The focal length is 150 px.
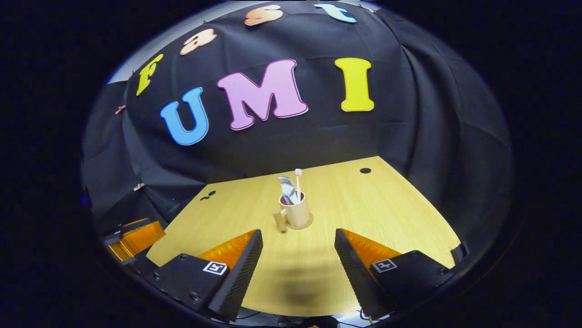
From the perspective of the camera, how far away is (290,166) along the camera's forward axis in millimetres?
782

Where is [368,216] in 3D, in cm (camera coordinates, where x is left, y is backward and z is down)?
(-22.4, -37.3, 16.2)

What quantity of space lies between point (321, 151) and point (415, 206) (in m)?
0.513

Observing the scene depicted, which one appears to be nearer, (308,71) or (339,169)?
(308,71)

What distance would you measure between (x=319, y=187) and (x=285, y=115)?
1.226ft

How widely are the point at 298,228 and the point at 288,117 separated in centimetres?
50.0

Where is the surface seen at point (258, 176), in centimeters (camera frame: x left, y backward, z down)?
(19.7, -82.8, 5.6)

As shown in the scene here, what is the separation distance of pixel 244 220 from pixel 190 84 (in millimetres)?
735

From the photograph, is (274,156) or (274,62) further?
(274,156)

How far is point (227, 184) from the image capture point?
2.695 feet

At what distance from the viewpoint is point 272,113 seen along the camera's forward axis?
58.7cm

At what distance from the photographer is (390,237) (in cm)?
27.4

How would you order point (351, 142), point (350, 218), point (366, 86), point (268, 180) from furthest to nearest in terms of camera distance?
point (268, 180) → point (351, 142) → point (366, 86) → point (350, 218)

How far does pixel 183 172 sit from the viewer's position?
0.757m

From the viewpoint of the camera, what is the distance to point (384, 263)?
0.200ft

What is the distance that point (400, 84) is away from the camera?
1.541 feet

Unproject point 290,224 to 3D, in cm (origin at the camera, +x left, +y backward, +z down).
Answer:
(0.7, -42.3, 19.7)

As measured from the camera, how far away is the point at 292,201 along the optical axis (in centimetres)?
38.8

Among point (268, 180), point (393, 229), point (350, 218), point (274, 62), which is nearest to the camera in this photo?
point (393, 229)

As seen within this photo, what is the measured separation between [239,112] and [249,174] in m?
0.405

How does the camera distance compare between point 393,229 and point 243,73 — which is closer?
point 393,229

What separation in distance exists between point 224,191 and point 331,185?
0.560 m

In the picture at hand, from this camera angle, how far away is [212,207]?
2.004ft
